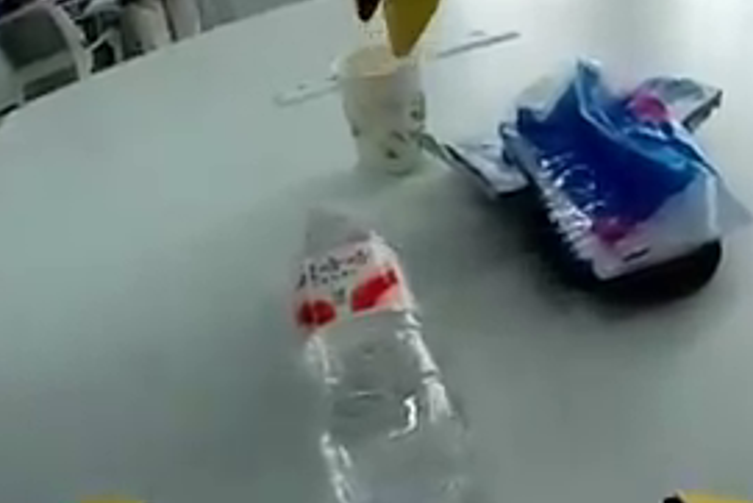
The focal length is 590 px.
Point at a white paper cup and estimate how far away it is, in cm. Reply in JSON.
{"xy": [382, 87], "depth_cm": 37.6}
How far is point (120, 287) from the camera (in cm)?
36.5
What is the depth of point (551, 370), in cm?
25.2
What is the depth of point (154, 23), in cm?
250.1
